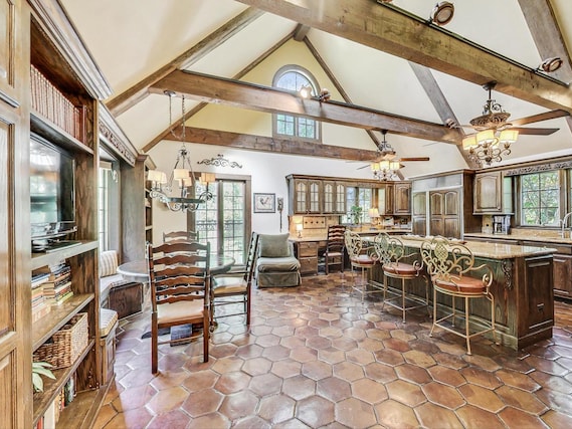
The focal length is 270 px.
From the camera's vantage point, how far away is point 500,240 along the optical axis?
197 inches

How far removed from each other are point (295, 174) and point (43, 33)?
17.1ft

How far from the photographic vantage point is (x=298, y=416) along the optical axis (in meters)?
1.81

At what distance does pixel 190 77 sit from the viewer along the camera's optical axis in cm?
323

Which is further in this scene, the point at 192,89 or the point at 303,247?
the point at 303,247

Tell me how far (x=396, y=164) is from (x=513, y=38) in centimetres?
222

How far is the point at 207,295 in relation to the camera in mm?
2545

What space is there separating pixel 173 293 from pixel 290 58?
230 inches

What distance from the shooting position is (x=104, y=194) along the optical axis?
13.5 ft

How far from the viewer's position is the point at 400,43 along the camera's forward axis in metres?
2.23

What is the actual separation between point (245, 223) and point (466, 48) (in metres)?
4.85

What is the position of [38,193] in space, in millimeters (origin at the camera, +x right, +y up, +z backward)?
(-1358, 116, -1526)

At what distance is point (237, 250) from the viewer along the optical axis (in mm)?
6124

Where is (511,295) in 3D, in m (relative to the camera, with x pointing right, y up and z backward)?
(2.32, -0.84, -2.66)

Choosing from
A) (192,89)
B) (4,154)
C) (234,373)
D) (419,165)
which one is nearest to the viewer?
(4,154)

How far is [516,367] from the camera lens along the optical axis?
2295 millimetres

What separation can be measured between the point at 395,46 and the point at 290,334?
10.0 feet

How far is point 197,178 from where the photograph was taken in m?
5.69

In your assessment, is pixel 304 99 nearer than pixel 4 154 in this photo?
No

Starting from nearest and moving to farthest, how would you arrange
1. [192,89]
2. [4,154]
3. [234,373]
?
[4,154], [234,373], [192,89]

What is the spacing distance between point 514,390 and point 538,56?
4.24m

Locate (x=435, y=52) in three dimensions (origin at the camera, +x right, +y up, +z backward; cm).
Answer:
(139, 149, -242)

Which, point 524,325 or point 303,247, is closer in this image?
point 524,325
